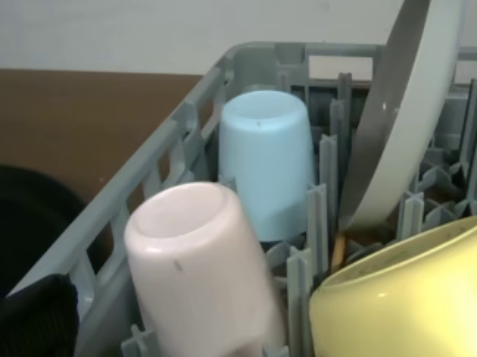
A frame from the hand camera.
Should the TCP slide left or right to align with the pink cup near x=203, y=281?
With respect to the fingers, the pink cup near x=203, y=281 is located on the left.
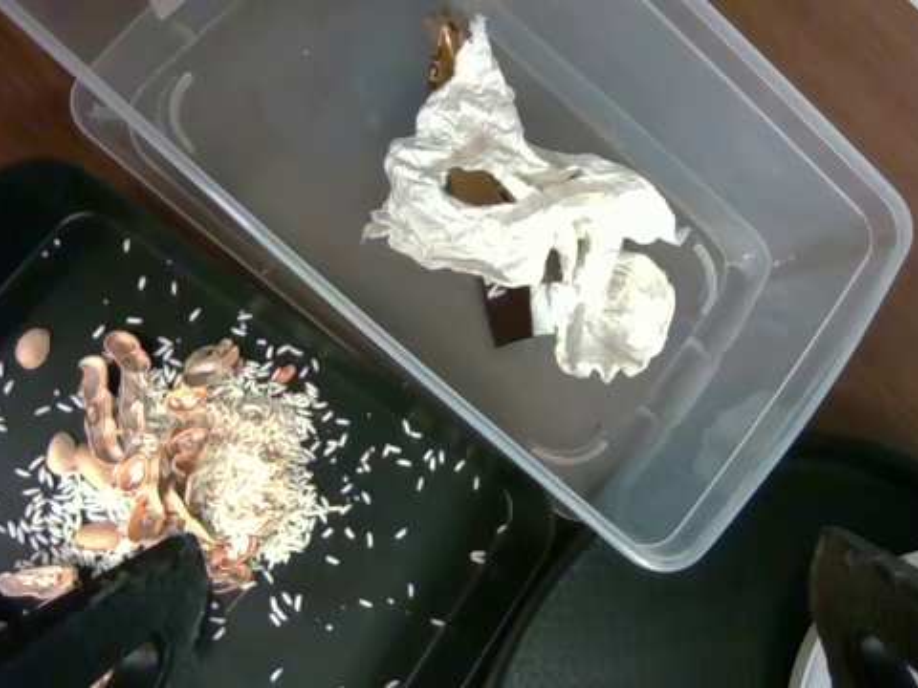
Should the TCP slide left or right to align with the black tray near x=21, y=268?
With respect to the fingers, the black tray near x=21, y=268 is located on the left.
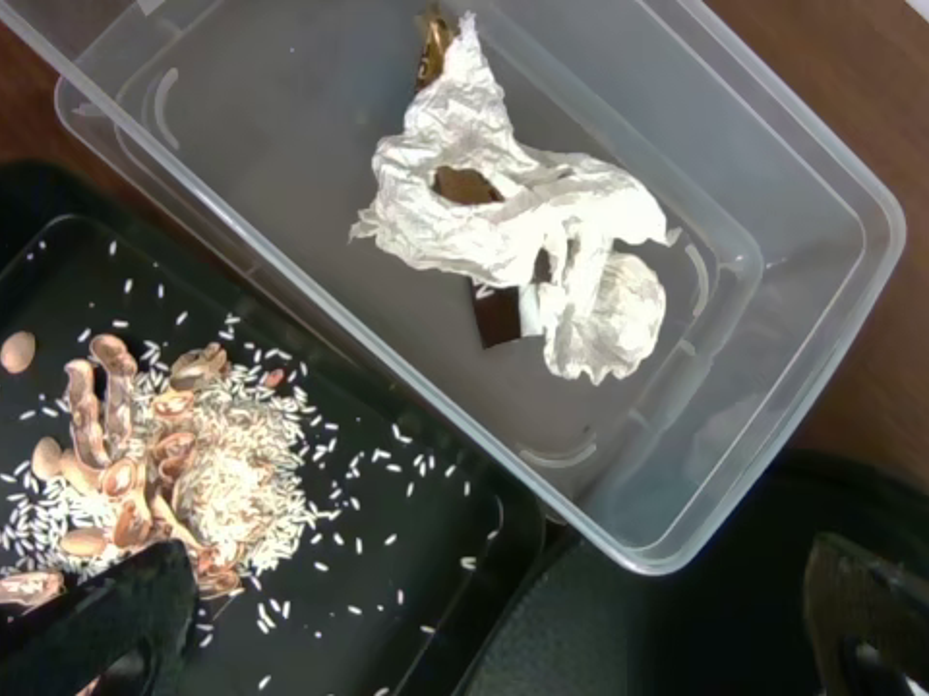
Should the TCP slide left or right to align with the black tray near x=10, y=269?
With respect to the fingers, the black tray near x=10, y=269 is located on the left.
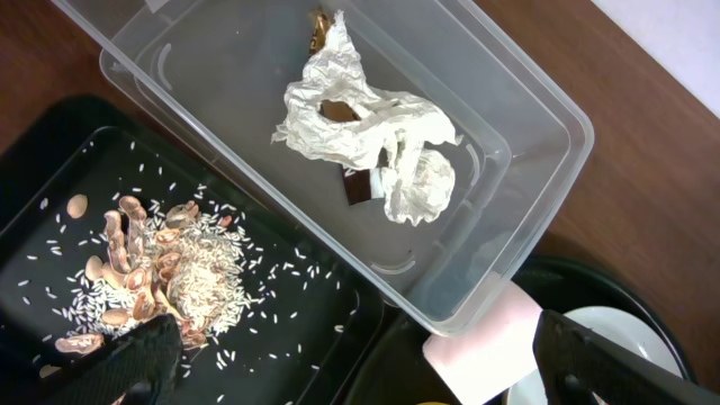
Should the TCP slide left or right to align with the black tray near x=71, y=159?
With respect to the fingers, the black tray near x=71, y=159 is located on the left.
